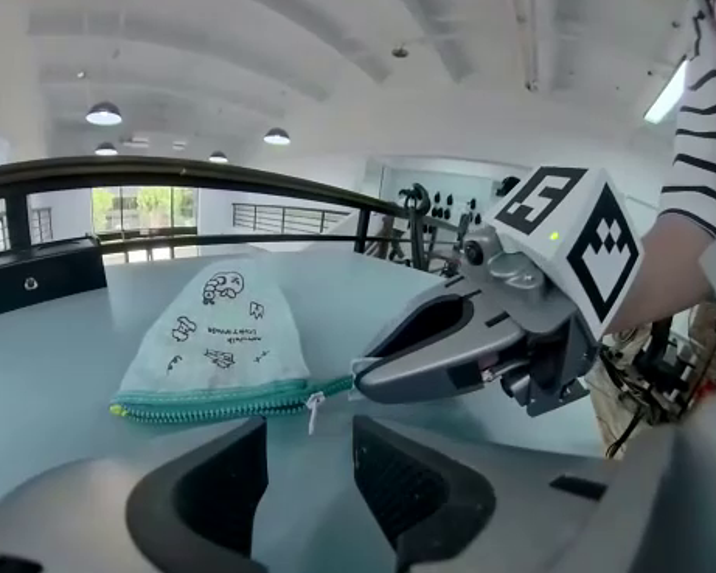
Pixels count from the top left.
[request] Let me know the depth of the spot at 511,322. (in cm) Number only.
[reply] 12.5
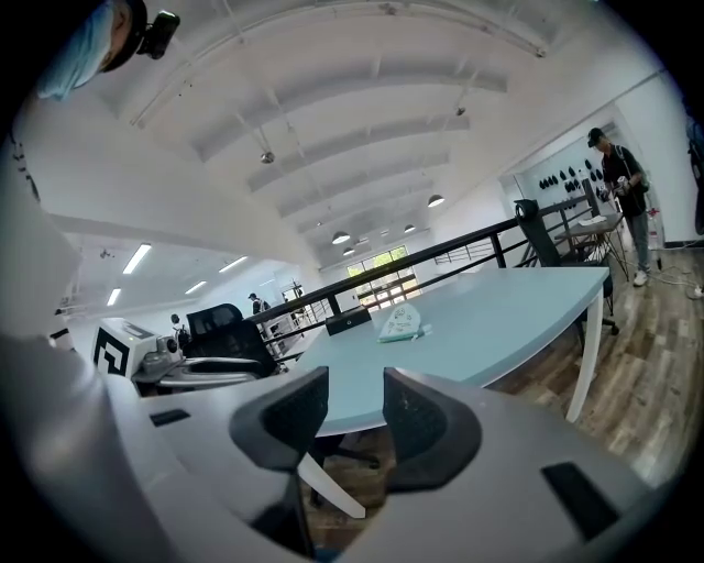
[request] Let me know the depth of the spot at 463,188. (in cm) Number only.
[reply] 411.6
